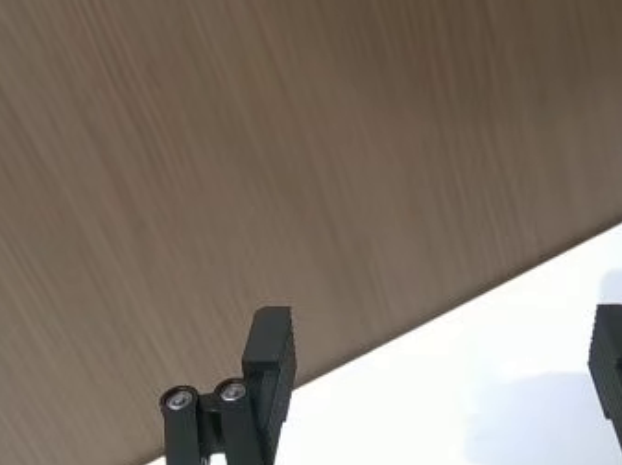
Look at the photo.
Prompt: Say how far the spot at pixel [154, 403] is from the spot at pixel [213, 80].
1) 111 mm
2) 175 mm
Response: 2

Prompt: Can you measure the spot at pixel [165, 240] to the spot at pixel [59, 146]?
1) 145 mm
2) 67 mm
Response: 2

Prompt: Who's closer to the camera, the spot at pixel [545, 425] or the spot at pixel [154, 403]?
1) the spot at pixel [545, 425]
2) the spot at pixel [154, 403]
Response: 1

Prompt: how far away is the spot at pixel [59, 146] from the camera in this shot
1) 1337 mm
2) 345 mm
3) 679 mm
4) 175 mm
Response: 2

